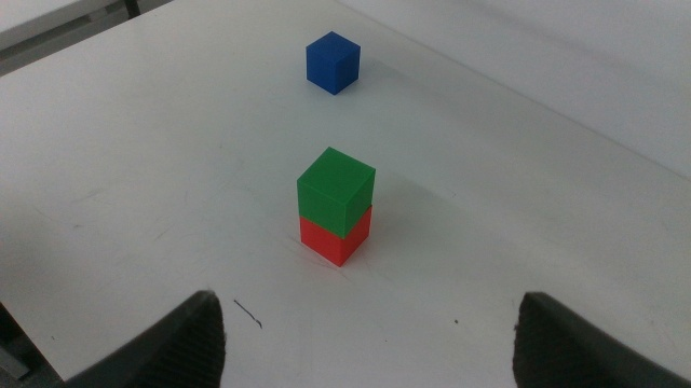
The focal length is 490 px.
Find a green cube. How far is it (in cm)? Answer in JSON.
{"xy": [337, 181], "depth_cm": 41.4}
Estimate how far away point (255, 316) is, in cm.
44.0
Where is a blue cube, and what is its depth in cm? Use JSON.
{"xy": [332, 52], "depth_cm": 62.0}
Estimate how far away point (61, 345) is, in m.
0.414
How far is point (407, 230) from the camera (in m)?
0.513
